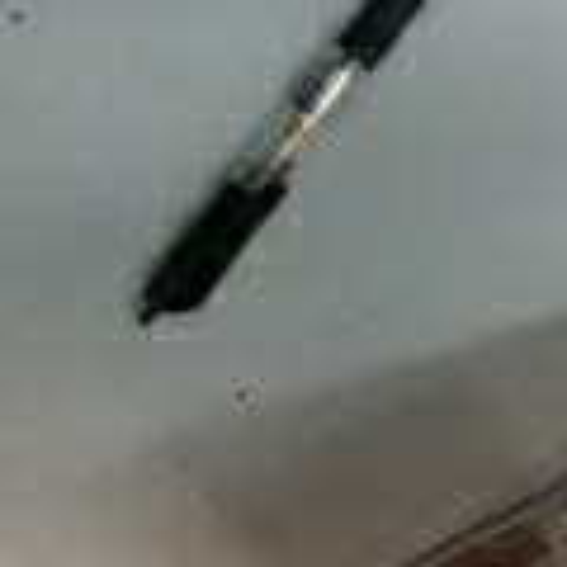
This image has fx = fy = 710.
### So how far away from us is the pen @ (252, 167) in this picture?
~19.1 centimeters.

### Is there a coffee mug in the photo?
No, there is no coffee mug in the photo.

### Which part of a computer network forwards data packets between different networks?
A router

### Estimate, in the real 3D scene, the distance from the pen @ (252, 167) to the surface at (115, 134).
~3.8 centimeters.

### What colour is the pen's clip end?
The clip end of the pen is black.

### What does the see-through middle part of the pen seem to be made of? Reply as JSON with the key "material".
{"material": "plastic"}

